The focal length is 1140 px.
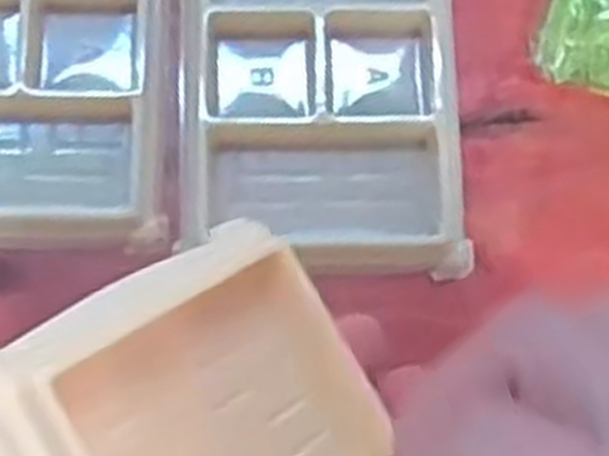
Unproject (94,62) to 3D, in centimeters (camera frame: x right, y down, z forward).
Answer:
(-6.0, -4.7, 32.3)

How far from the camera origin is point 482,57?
329mm

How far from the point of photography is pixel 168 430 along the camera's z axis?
0.209 meters

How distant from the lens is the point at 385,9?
1.068ft

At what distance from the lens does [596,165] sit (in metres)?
0.323

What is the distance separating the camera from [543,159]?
1.058 ft

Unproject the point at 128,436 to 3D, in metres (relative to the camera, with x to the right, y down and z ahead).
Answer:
(-0.031, 0.036, 0.203)

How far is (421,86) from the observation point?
32.0 cm

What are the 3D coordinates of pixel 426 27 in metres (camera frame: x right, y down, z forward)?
(0.035, -0.058, 0.323)

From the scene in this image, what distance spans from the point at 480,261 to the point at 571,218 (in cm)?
2.9

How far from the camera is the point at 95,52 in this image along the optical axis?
0.324 m

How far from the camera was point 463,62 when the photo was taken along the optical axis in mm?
328

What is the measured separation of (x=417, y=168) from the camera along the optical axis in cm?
32.1
